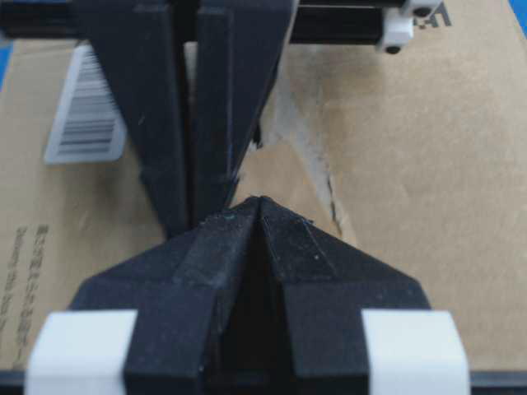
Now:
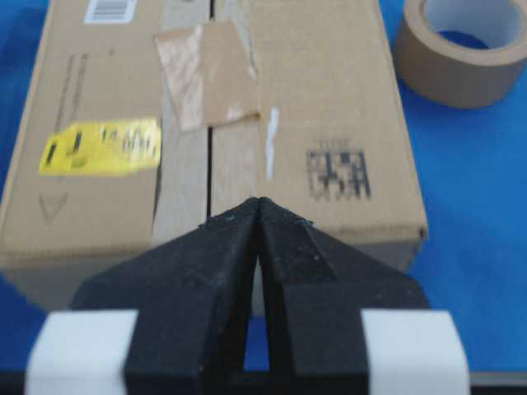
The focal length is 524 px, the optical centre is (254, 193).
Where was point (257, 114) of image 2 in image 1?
hidden
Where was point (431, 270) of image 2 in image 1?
out of view
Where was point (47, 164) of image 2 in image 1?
out of view
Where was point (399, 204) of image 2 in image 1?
out of view
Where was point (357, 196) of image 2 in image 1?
out of view
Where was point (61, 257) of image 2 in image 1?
out of view
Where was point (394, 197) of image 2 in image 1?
out of view
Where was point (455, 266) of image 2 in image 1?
out of view
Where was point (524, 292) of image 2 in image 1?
out of view
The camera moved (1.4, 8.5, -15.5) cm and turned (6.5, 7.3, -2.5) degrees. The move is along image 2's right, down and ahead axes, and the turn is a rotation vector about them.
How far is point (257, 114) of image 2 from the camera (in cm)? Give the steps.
In image 1: hidden, so can't triangulate
Depth by eye ≈ 26.9 cm
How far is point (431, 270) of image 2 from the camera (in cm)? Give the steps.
In image 1: out of view, so can't triangulate
Depth by eye ≈ 32.0 cm
